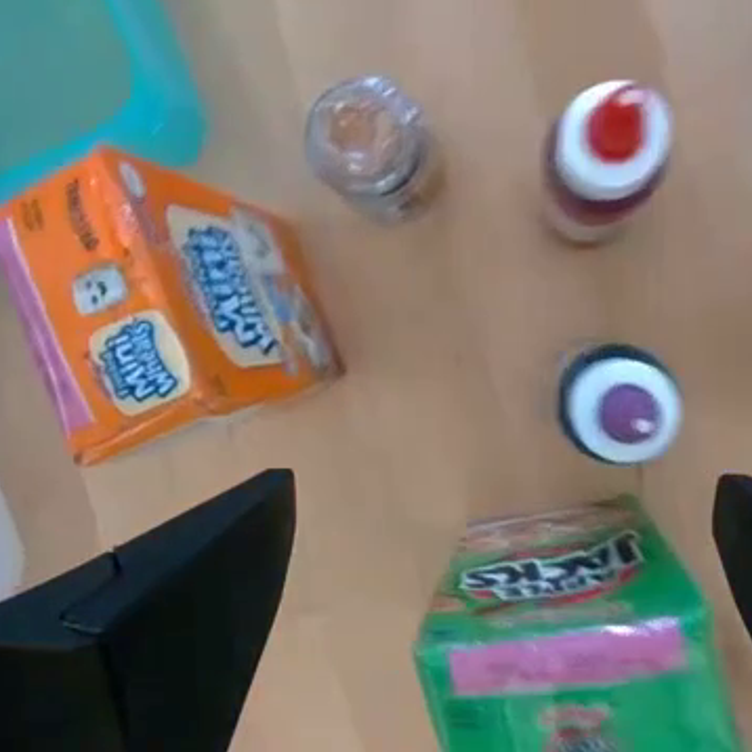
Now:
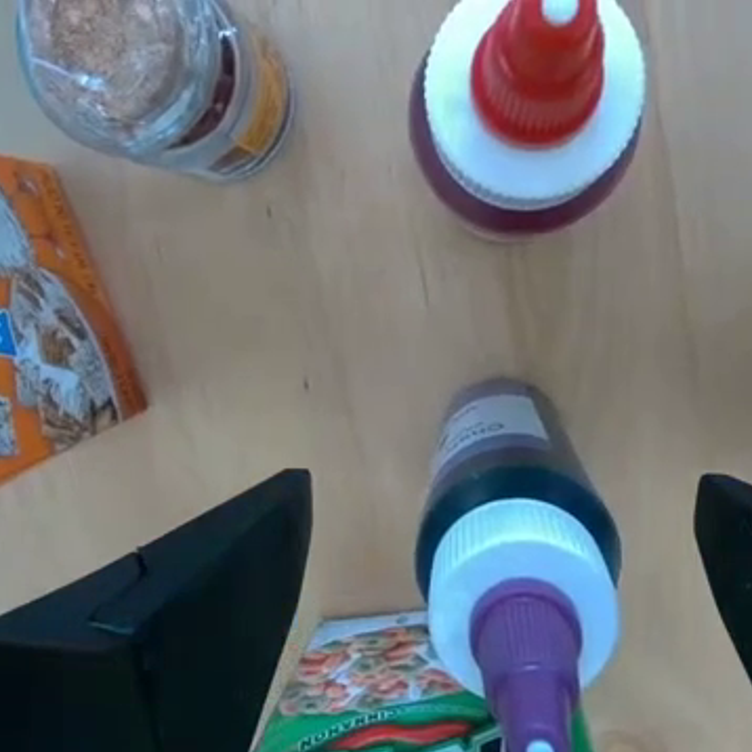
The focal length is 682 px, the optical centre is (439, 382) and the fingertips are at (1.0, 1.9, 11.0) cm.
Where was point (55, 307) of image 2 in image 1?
[300, 300]
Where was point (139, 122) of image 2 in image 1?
[378, 177]
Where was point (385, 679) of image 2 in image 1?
[523, 537]
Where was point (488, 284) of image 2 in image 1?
[574, 278]
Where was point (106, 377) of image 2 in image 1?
[325, 348]
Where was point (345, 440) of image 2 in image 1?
[482, 390]
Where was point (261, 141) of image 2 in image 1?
[430, 192]
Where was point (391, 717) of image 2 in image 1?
[534, 547]
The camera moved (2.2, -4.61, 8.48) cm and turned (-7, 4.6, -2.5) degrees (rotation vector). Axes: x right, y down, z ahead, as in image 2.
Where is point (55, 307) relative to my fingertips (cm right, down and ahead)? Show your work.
In image 1: (300, 300)
Lens distortion: small
Corrected for the turn = (300, 300) rotated by (7, -4.6, 2.5) degrees = (244, 204)
Parallax in x = 244 - 55 = 189 px
Pixels from centre = 244 - 439 = -195 px
Depth = (focal length * move right - pixels from centre * move ahead) / parallax = (682 * 2.2 - (-195) * 8.48) / 189 = (1500.4 - (-1653.6)) / 189 = 3154 / 189 = 16.7 cm
Right of the camera = (x - centre x) * depth / focal length = (55 - 439) * 16.7 / 682 = -9.4 cm
Down from the camera = (y - centre y) * depth / focal length = (307 - 382) * 16.7 / 682 = -1.8 cm
From the fingertips = (right, down, depth) - fingertips = (-9.4, -1.8, 16.7) - (1.0, 1.9, 11.0) = (-10.4, -3.7, 5.7) cm
Would closing now pinch that exact spot? no
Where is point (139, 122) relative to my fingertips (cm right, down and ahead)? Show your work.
In image 1: (378, 177)
Lens distortion: small
Corrected for the turn = (378, 177) rotated by (7, -4.6, 2.5) degrees = (330, 76)
Parallax in x = 330 - 139 = 191 px
Pixels from centre = 330 - 439 = -109 px
Depth = (focal length * move right - pixels from centre * move ahead) / parallax = (682 * 2.2 - (-109) * 8.48) / 191 = (1500.4 - (-924.32)) / 191 = 2424.72 / 191 = 12.7 cm
Right of the camera = (x - centre x) * depth / focal length = (139 - 439) * 12.7 / 682 = -5.6 cm
Down from the camera = (y - centre y) * depth / focal length = (122 - 382) * 12.7 / 682 = -4.8 cm
From the fingertips = (right, down, depth) - fingertips = (-5.6, -4.8, 12.7) - (1.0, 1.9, 11.0) = (-6.6, -6.7, 1.7) cm
Would closing now pinch that exact spot? no
